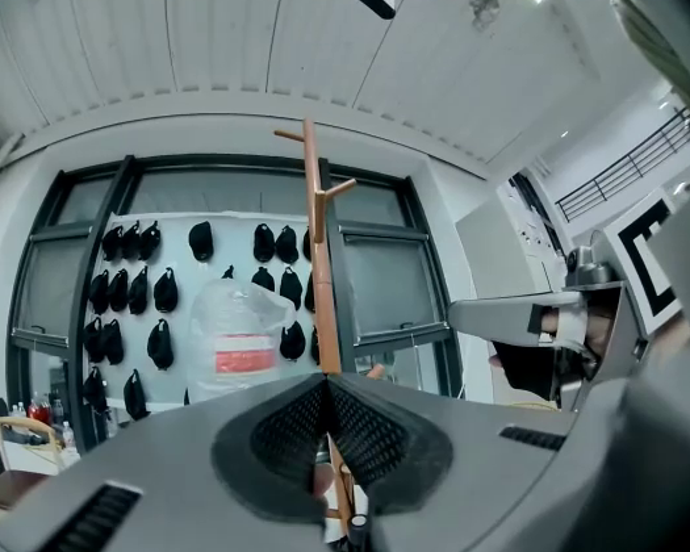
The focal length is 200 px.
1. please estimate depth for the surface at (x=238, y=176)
~1.35m
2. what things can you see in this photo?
a wooden stand with pegs, black bags hanging on a pale board, a clear plastic bag, dark-framed windows, a railing and a grey gripper.
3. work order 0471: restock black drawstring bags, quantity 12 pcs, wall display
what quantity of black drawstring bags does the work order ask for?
12 pcs
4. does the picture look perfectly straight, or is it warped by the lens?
warped, like a fisheye
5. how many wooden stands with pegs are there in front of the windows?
just one
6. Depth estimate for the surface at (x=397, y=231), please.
~1.52m
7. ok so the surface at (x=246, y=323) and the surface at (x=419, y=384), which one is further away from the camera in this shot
the surface at (x=419, y=384)
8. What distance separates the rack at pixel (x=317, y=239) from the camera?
~0.34m
